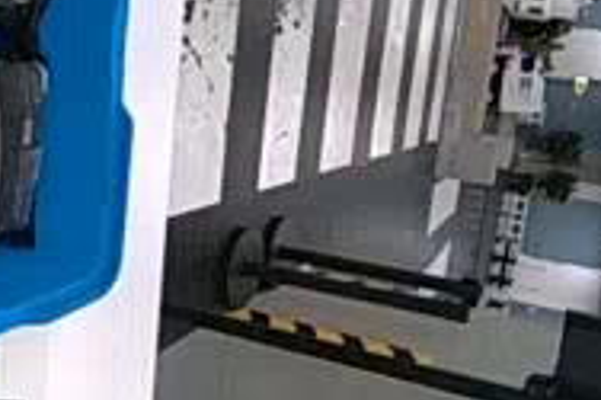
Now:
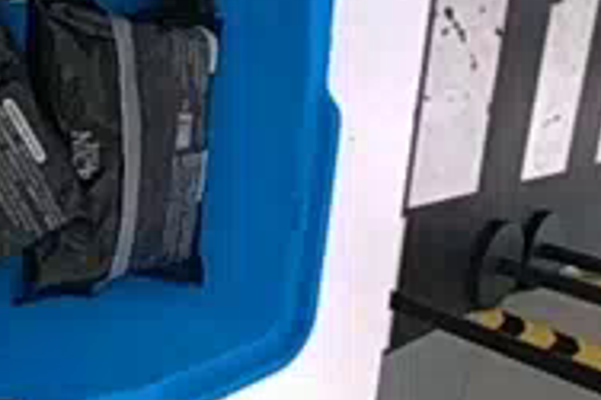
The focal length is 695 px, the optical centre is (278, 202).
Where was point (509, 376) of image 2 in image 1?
[263, 361]
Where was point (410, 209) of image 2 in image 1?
[170, 218]
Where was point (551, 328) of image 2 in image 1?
[292, 320]
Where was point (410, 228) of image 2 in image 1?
[170, 235]
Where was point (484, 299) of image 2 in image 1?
[233, 300]
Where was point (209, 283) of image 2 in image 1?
[41, 245]
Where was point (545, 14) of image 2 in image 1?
[269, 43]
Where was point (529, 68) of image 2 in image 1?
[258, 90]
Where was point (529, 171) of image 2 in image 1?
[264, 181]
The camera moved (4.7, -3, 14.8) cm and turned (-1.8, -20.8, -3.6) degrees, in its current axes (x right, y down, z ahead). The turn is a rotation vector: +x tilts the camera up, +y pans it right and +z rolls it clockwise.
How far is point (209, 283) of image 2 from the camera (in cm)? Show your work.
Same point in image 1: (41, 245)
Lens distortion: small
Corrected for the turn = (41, 245) rotated by (1.8, 20.8, 3.6) degrees = (300, 215)
Shift in x = 300 - 209 = 91 px
Pixels from centre = 300 - 278 = 22 px
Depth = (focal length * move right - pixels from centre * move ahead) / shift = (695 * 4.7 - 22 * 14.8) / 91 = (3266.5 - 325.6) / 91 = 2940.9 / 91 = 32.3 cm
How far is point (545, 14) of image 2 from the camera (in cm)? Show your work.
Same point in image 1: (269, 43)
Lens distortion: small
Corrected for the turn = (269, 43) rotated by (1.8, 20.8, 3.6) degrees = (545, 16)
Shift in y = 16 - 14 = 2 px, too small to triangulate
Depth ~ 229.8 cm
